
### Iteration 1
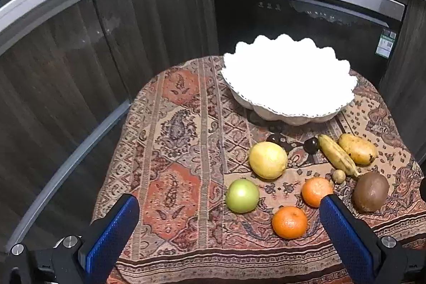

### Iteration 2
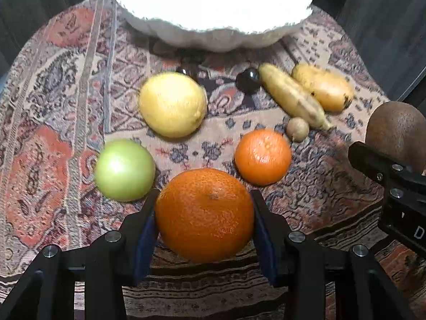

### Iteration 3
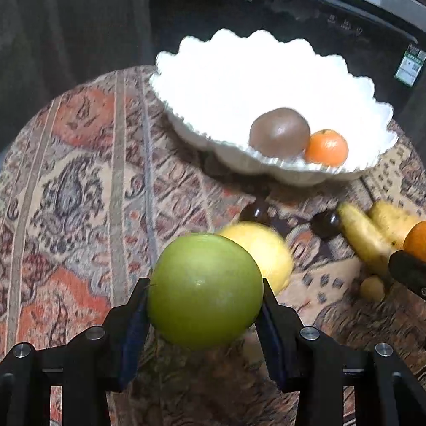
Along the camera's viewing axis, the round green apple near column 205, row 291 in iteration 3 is 8.6cm out.
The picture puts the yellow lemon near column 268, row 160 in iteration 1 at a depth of 31.4cm.
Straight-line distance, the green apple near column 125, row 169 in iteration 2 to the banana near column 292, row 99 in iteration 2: 16.8cm.
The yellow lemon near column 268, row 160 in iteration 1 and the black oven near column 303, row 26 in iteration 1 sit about 48.4cm from each other.
